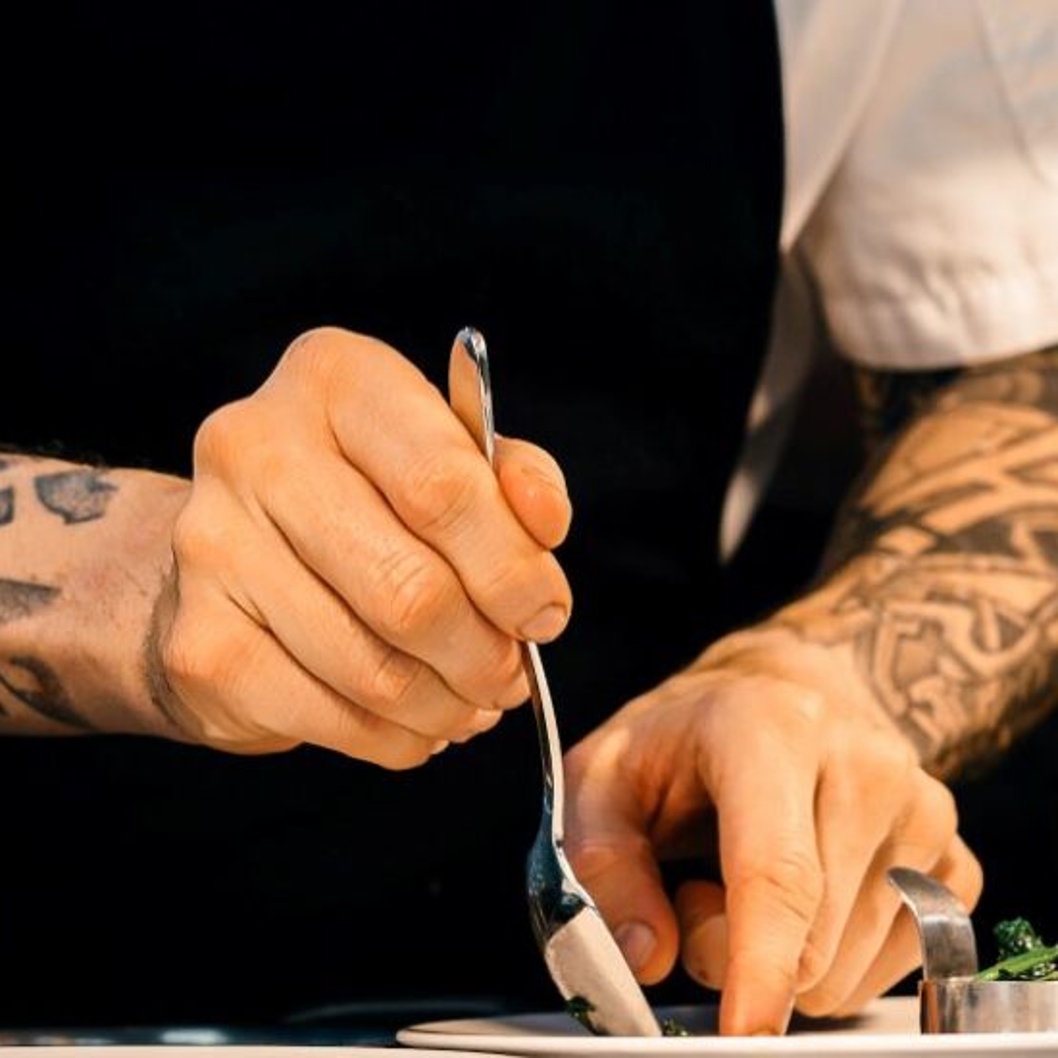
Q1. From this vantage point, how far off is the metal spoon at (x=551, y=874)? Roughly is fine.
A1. 1.0 m.

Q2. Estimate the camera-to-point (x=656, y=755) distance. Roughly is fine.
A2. 1.1 m.

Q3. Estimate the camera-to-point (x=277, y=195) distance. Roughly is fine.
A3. 1.4 m.

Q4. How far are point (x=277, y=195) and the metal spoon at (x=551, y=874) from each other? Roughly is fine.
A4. 0.4 m.

